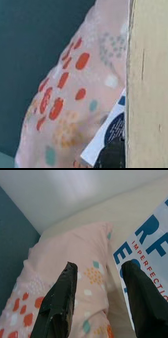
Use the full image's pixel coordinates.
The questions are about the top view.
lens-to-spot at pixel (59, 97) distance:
51.1 centimeters.
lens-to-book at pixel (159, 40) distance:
7.4 centimeters.
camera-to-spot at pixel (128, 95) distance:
7.3 centimeters.
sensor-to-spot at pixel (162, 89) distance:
7.2 centimeters.
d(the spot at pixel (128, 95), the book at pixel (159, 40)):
1.5 centimeters.
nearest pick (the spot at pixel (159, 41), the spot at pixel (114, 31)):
The spot at pixel (159, 41).
